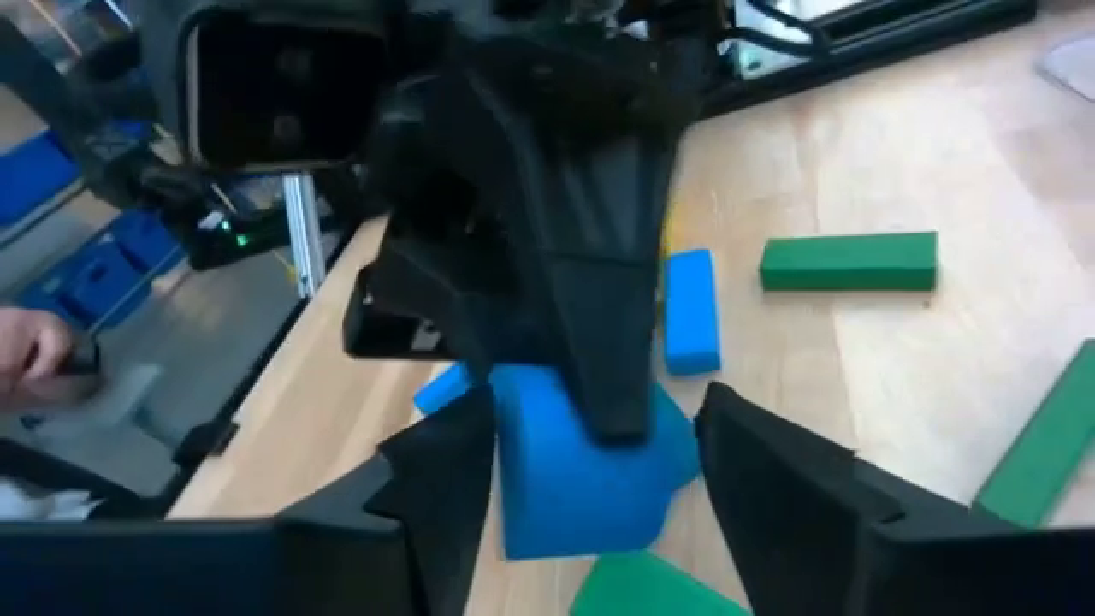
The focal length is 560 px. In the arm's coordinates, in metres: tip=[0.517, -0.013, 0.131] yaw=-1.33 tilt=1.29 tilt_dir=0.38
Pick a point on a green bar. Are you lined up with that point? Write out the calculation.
Green bar: at (1035, 469)
Going straight down, the gripper lands at: (602, 405)
Gap right in the picture: about 0.098 m
Gap up in the picture: about 0.024 m (measured in the arm's xy plane; from this camera angle, the point appears below the landing spot)
Picture right, in the arm's axes = (cos(yaw), sin(yaw)) = (cos(-1.33), sin(-1.33)) = (0.238, -0.971)
Picture up, in the arm's axes = (-sin(yaw), cos(yaw)) = (0.971, 0.238)
Move = gap right * picture right + gap up * picture up = 0.098 * (0.238, -0.971) + 0.024 * (0.971, 0.238) = (0.047, -0.089) m
Goal = tip + move = (0.517, -0.013) + (0.047, -0.089) = (0.564, -0.102) m
Length of the move = sqrt(0.047^2 + (-0.089)^2) = 0.101 m
Lined up (within 0.02 m)? 0.101 >= 0.02, so no
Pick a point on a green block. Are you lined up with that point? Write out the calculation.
Green block: at (887, 262)
Going straight down, the gripper lands at: (602, 405)
Gap right in the picture: about 0.105 m
Gap up in the picture: about 0.136 m
Picture right, in the arm's axes = (cos(yaw), sin(yaw)) = (cos(-1.33), sin(-1.33)) = (0.238, -0.971)
Picture up, in the arm's axes = (-sin(yaw), cos(yaw)) = (0.971, 0.238)
Move = gap right * picture right + gap up * picture up = 0.105 * (0.238, -0.971) + 0.136 * (0.971, 0.238) = (0.157, -0.070) m
Goal = tip + move = (0.517, -0.013) + (0.157, -0.070) = (0.674, -0.083) m
Length of the move = sqrt(0.157^2 + (-0.070)^2) = 0.172 m
Lined up (within 0.02 m)? 0.172 >= 0.02, so no
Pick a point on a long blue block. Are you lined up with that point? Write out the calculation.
Long blue block: at (693, 358)
Going straight down, the gripper lands at: (602, 405)
Gap right in the picture: about 0.010 m
Gap up in the picture: about 0.118 m
Picture right, in the arm's axes = (cos(yaw), sin(yaw)) = (cos(-1.33), sin(-1.33)) = (0.238, -0.971)
Picture up, in the arm's axes = (-sin(yaw), cos(yaw)) = (0.971, 0.238)
Move = gap right * picture right + gap up * picture up = 0.010 * (0.238, -0.971) + 0.118 * (0.971, 0.238) = (0.117, 0.018) m
Goal = tip + move = (0.517, -0.013) + (0.117, 0.018) = (0.634, 0.005) m
Length of the move = sqrt(0.117^2 + 0.018^2) = 0.118 m
Lined up (within 0.02 m)? 0.118 >= 0.02, so no
